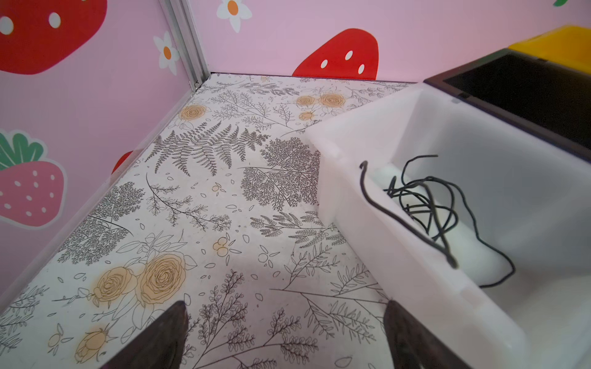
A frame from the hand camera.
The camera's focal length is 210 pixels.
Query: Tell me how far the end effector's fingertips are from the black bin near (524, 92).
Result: approx. 30.0 cm
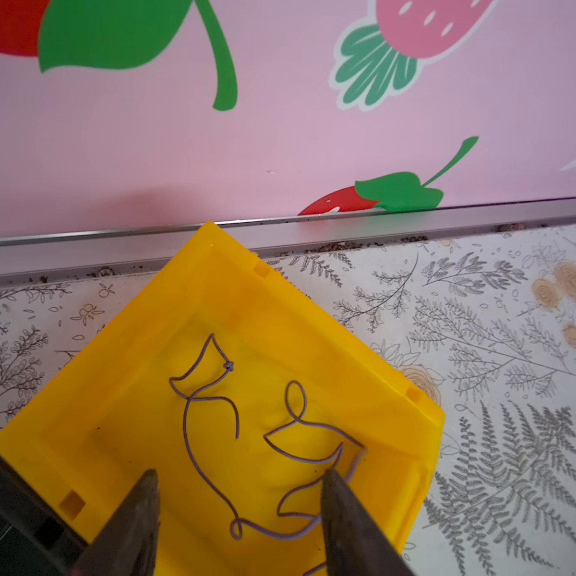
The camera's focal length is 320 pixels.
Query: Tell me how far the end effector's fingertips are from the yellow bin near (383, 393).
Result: approx. 8.9 cm
